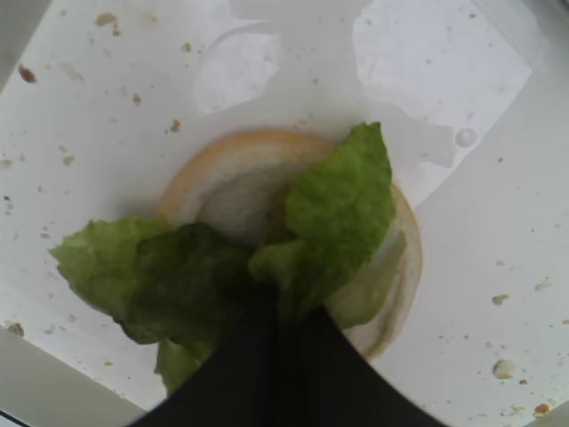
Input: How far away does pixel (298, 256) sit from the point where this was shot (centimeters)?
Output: It's about 11.0 cm away.
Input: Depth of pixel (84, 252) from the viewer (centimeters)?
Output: I'd estimate 13.0 cm.
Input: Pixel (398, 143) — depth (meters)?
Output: The camera is 0.135 m from pixel (398, 143).
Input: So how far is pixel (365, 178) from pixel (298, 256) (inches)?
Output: About 1.0 in, straight-line.
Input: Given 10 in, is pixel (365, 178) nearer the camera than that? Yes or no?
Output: Yes
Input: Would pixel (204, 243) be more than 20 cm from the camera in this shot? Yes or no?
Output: No
